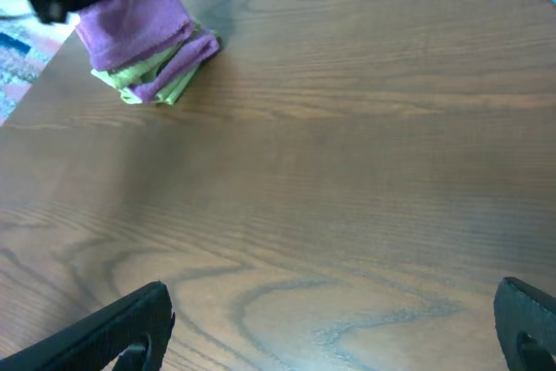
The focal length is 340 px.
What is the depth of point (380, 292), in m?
0.273
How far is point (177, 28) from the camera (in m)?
0.471
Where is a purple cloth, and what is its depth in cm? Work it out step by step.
Pixel: (200, 47)
Endpoints: (138, 97), (214, 36)
Size in pixels = √((214 − 138)² + (97 − 36)²) = 97 px
Real size ≈ 14.7 cm
Distance from the camera = focal length × real size / size in pixels = 340 × 14.7 / 97 = 51.5 cm
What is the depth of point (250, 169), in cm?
39.1
